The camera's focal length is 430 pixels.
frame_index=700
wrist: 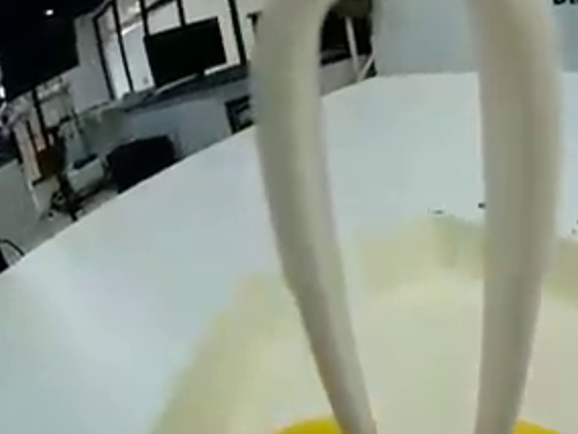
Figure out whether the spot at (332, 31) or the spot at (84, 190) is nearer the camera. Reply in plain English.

Looks like the spot at (332, 31).

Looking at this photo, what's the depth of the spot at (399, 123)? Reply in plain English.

Somewhere near 0.55 m.

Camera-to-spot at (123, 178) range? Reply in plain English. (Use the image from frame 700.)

Somewhere near 2.61 m.

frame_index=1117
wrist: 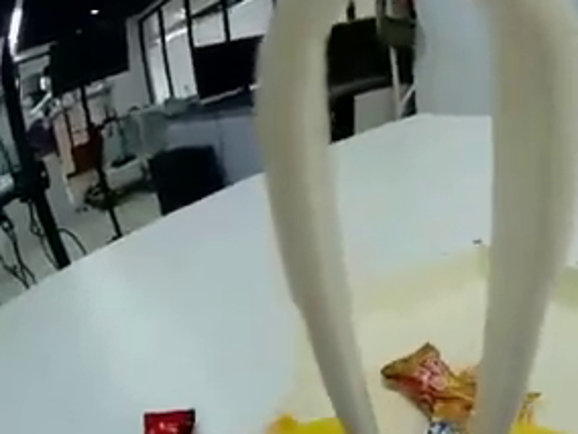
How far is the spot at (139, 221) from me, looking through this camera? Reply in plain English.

Close to 3.44 m.

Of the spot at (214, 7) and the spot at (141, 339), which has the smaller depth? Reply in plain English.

The spot at (141, 339), I think.

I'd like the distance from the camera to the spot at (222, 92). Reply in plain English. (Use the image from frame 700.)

1.98 m or so.

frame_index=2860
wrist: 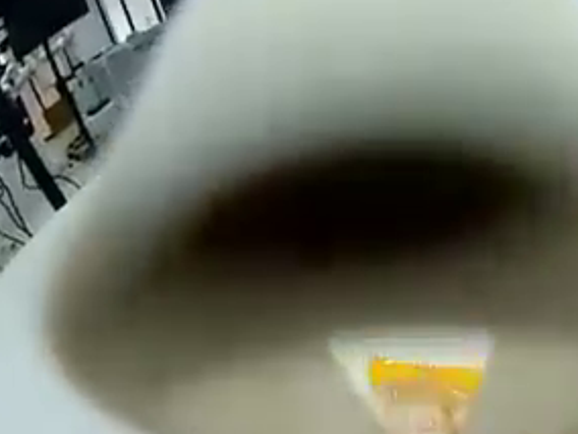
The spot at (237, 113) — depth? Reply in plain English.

It's about 0.04 m away.

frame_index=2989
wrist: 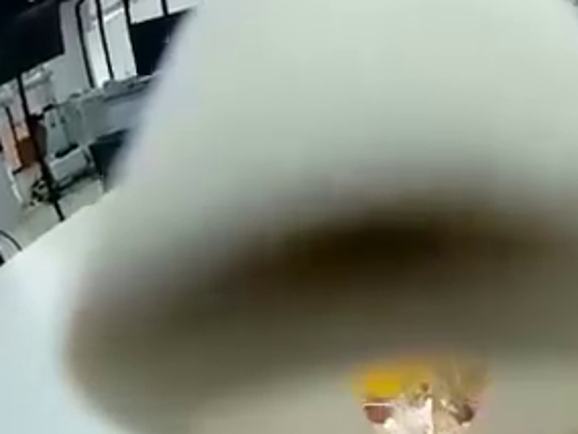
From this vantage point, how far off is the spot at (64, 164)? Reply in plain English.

It's about 3.84 m away.

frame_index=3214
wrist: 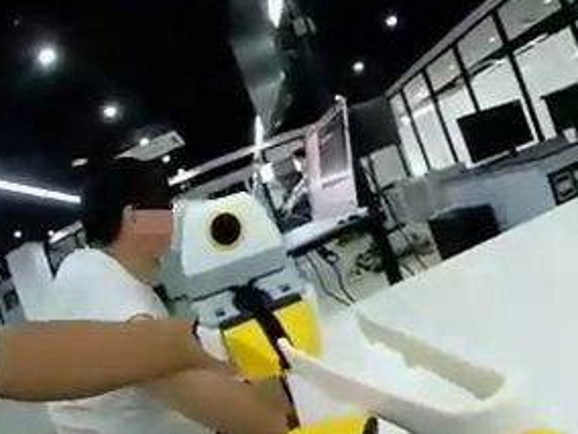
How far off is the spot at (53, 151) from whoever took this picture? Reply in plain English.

Close to 4.26 m.

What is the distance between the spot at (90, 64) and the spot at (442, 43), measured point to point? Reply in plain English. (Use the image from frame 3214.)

~3.95 m

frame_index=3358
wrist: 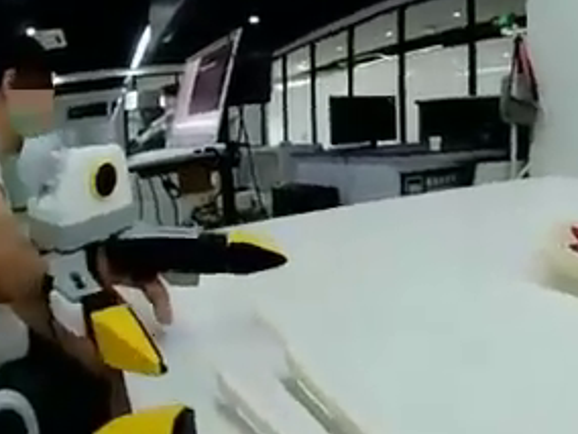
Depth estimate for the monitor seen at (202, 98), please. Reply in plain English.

Maybe 0.95 m.

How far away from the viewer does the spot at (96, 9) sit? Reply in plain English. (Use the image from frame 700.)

The depth is 5.09 m.

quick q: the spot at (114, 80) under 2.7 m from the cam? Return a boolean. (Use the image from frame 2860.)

false

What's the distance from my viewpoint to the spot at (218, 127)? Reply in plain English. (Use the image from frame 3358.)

Its depth is about 0.85 m.

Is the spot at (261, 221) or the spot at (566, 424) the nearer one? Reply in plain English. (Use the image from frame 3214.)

Should be the spot at (566, 424).

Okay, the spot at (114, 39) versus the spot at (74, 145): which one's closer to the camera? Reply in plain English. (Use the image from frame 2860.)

The spot at (74, 145), it seems.

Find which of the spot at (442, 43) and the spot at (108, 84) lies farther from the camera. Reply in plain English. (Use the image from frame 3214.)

The spot at (442, 43), it's more distant.

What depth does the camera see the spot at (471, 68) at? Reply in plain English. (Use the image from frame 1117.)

That's 2.17 m.

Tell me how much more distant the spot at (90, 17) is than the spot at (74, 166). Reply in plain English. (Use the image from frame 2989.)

Around 1.37 m deeper.

